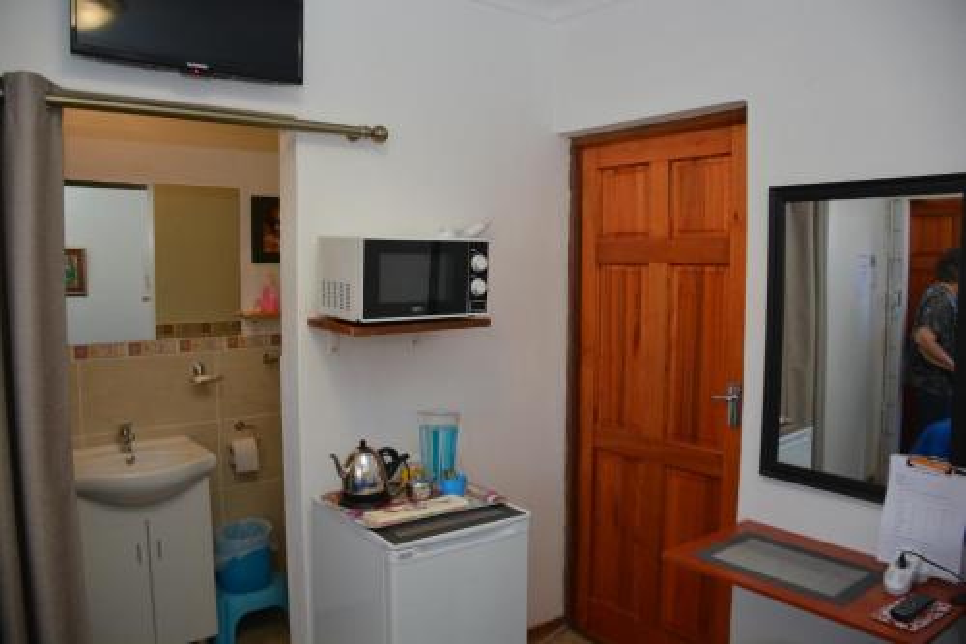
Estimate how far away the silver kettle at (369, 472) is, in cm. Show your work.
Opposite edges: (329, 456), (409, 456)
Actual size ~ 26.3 cm
Size in the image = 409 - 329 = 80 px
Focal length ~ 790 px
Distance from the camera = focal length * actual size / size in the image = 790 * 26.3 / 80 = 259.7 cm
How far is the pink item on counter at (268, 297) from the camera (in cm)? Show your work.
Opposite edges: (269, 283), (269, 314)
Actual size ~ 14.3 cm
Size in the image = 314 - 283 = 31 px
Distance from the camera = focal length * actual size / size in the image = 790 * 14.3 / 31 = 364.4 cm
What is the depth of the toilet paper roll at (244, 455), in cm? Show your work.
Opposite edges: (244, 436), (244, 474)
Actual size ~ 16.9 cm
Size in the image = 474 - 436 = 38 px
Distance from the camera = focal length * actual size / size in the image = 790 * 16.9 / 38 = 351.3 cm
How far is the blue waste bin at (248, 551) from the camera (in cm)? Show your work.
Opposite edges: (246, 518), (246, 593)
Actual size ~ 32.1 cm
Size in the image = 593 - 518 = 75 px
Distance from the camera = focal length * actual size / size in the image = 790 * 32.1 / 75 = 338.1 cm
